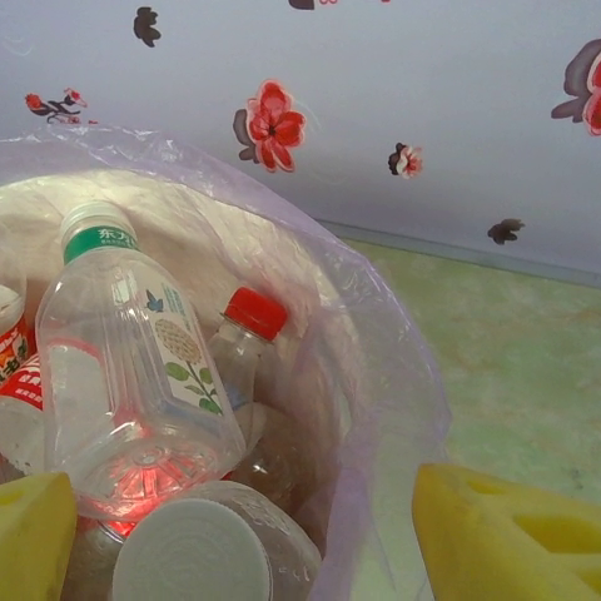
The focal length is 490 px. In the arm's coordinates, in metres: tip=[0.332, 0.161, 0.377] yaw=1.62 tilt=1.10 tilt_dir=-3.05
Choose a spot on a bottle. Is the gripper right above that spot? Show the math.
Bottle: at (143, 428)
Going straight down, the gripper lands at: (258, 540)
Offset right in the image ≈ -0.038 m
Offset up in the image ≈ 0.040 m
Image right, in the arm's axes = (cos(yaw), sin(yaw)) = (cos(1.62), sin(1.62)) = (-0.049, 0.999)
Image up, in the arm's axes = (-sin(yaw), cos(yaw)) = (-0.999, -0.049)
Move = offset right × image right + offset up × image up = -0.038 × (-0.049, 0.999) + 0.040 × (-0.999, -0.049) = (-0.038, -0.040) m
Target = tip + move = (0.332, 0.161) + (-0.038, -0.040) = (0.294, 0.121) m
Distance to move = √((-0.038)² + (-0.040)²) = 0.055 m
Lined up (within 0.02 m)? 0.055 ≥ 0.02, so no
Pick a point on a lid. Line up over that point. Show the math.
Lid: at (257, 312)
Going straight down, the gripper lands at: (258, 540)
Offset right in the image ≈ -0.001 m
Offset up in the image ≈ 0.119 m
Image right, in the arm's axes = (cos(yaw), sin(yaw)) = (cos(1.62), sin(1.62)) = (-0.049, 0.999)
Image up, in the arm's axes = (-sin(yaw), cos(yaw)) = (-0.999, -0.049)
Move = offset right × image right + offset up × image up = -0.001 × (-0.049, 0.999) + 0.119 × (-0.999, -0.049) = (-0.119, -0.007) m
Target = tip + move = (0.332, 0.161) + (-0.119, -0.007) = (0.213, 0.154) m
Distance to move = √((-0.119)² + (-0.007)²) = 0.119 m
Lined up already (within 0.02 m)? 0.119 ≥ 0.02, so no
